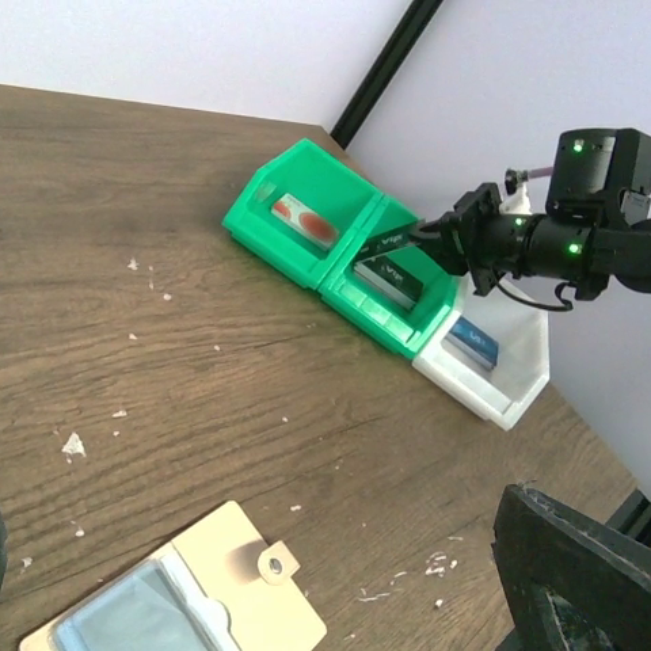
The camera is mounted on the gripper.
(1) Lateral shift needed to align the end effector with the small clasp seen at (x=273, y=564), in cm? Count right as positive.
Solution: 1.6
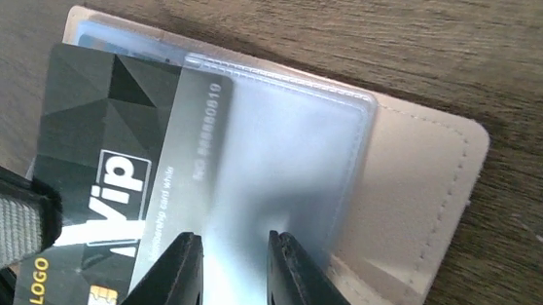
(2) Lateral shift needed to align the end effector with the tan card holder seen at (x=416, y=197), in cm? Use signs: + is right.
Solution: 3.9
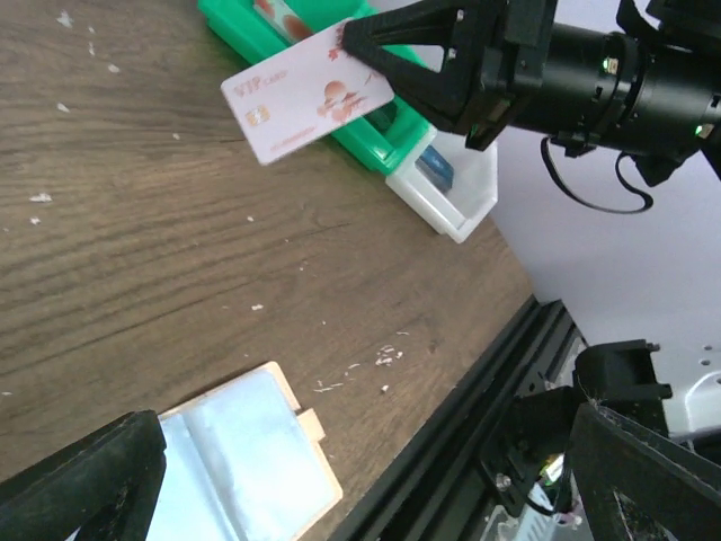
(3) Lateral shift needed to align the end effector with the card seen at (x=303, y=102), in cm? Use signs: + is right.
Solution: -3.5
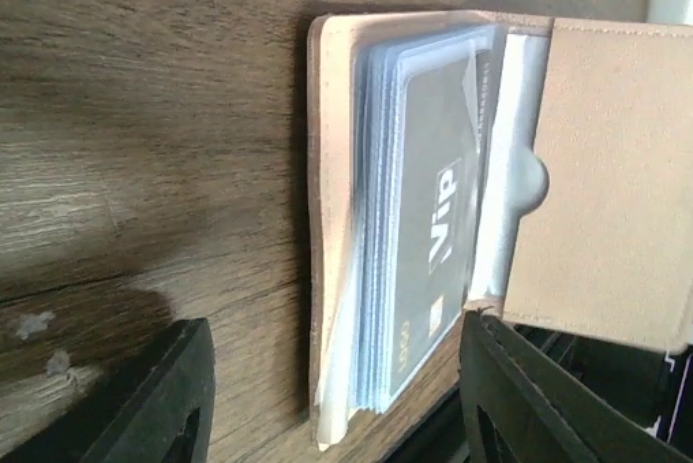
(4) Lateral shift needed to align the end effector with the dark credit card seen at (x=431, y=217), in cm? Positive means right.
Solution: 2.4
